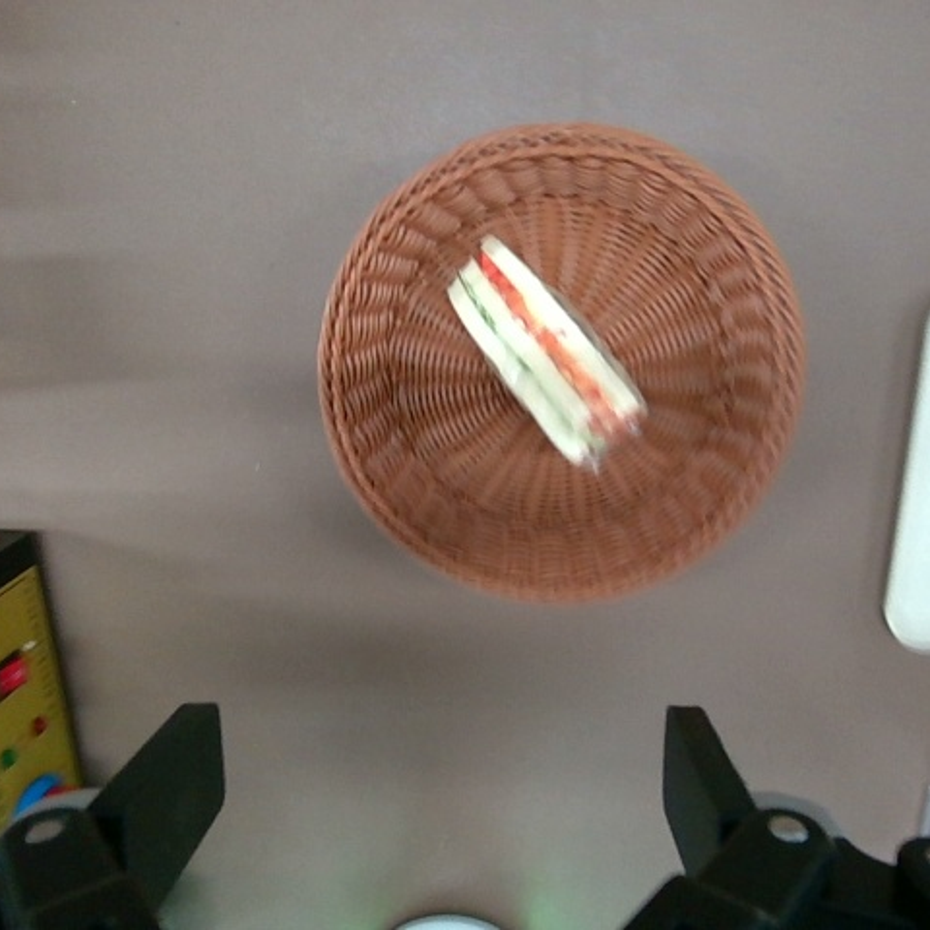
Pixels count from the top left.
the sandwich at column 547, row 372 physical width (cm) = 5
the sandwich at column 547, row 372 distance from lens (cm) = 41
